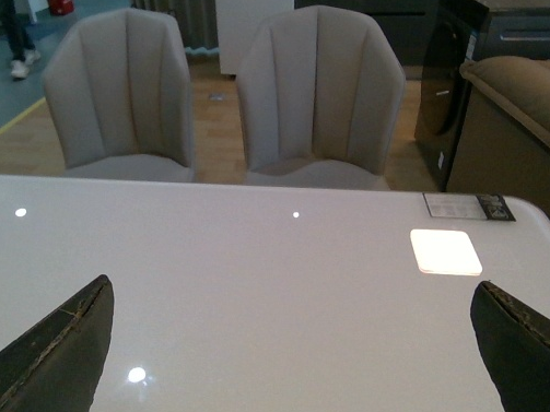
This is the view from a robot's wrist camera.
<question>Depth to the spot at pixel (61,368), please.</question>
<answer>7.6 cm</answer>
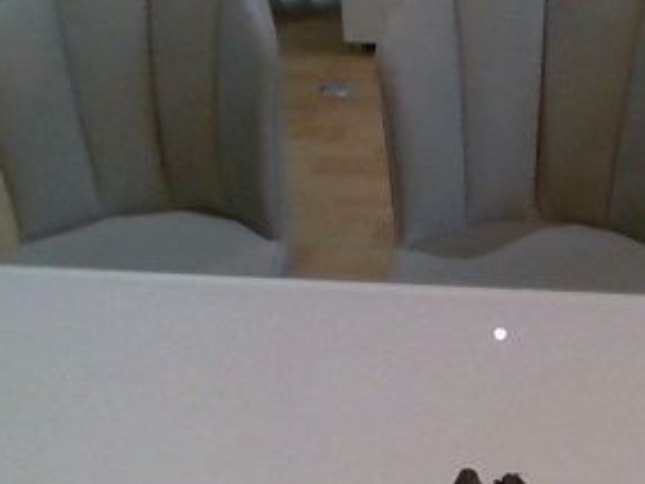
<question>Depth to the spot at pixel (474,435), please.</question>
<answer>61.5 cm</answer>
